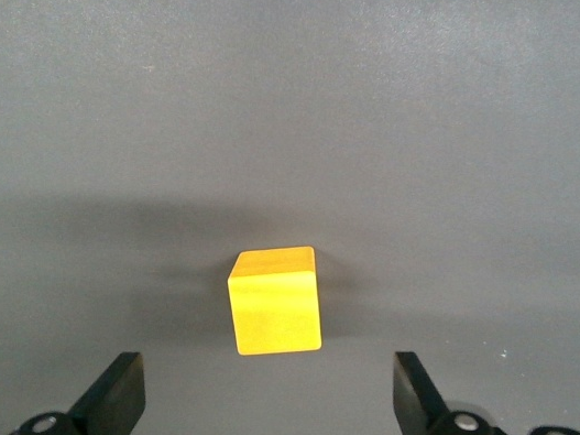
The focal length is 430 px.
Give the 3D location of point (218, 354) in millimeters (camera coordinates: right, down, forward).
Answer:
(-52, 99, 307)

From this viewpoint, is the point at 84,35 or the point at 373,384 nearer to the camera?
the point at 84,35

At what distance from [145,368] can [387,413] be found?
182 mm

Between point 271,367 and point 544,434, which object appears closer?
point 544,434

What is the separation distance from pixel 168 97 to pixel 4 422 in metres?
0.279

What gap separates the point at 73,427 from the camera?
104 mm

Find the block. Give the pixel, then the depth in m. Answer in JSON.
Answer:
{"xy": [276, 301], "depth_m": 0.241}

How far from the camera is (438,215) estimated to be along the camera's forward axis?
0.280m

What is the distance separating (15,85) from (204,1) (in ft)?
0.431

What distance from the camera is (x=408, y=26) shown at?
0.835 ft

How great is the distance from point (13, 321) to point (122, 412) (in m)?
0.227

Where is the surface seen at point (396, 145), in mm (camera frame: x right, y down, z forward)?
(68, -45, 271)

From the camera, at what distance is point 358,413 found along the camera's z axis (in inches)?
12.43

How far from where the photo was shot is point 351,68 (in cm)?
26.1

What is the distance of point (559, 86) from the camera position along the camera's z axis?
0.260m

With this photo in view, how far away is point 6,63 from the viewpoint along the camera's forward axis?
0.264 meters

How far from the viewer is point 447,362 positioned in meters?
0.305
